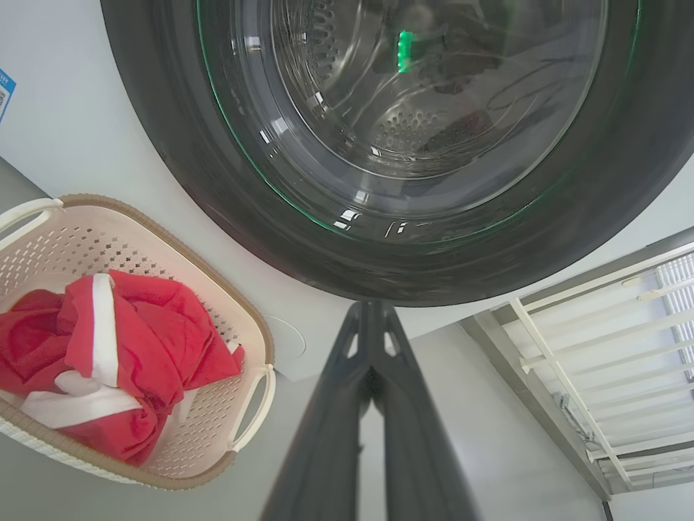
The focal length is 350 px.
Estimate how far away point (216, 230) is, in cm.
44.1
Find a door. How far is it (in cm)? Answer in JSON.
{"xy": [631, 188], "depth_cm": 31.3}
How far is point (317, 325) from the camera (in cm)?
51.9
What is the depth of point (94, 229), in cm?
38.1
